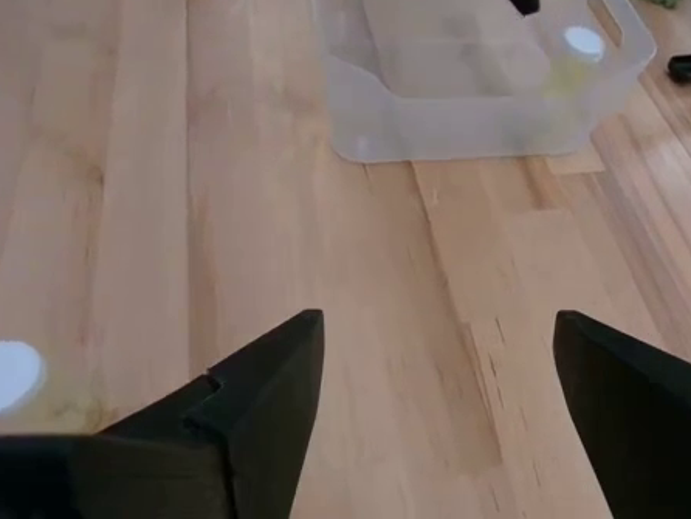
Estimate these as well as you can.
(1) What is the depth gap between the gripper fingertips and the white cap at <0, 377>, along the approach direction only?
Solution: Something like 51 mm.
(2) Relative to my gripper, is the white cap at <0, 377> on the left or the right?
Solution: My answer: left.
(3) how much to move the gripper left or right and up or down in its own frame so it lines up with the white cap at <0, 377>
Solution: The gripper should go 150 mm left and 49 mm down.
